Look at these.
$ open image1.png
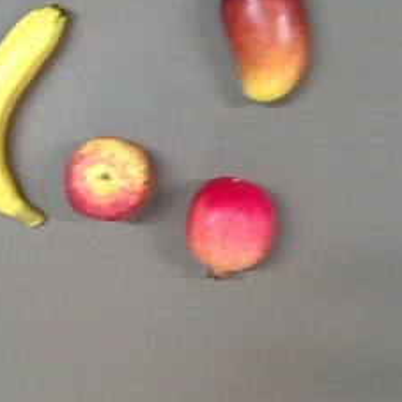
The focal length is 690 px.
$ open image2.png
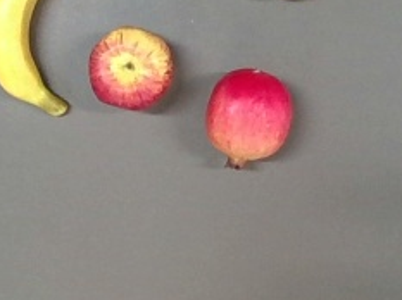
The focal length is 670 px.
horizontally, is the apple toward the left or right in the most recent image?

left

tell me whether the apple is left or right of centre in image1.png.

left

